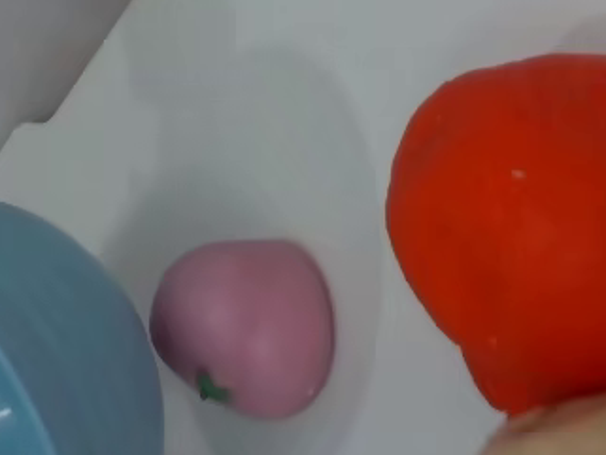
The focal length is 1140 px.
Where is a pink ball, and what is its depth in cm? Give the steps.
Location: (242, 325)
Edges: (150, 330), (336, 330)
Apparent span = 336 − 150 = 186 px
True span ≈ 6.4 cm
Distance = focal length × true span ÷ apparent span = 1140 × 6.4 ÷ 186 = 39.2 cm
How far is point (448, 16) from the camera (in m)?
0.342
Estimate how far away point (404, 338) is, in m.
0.348
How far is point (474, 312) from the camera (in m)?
0.247
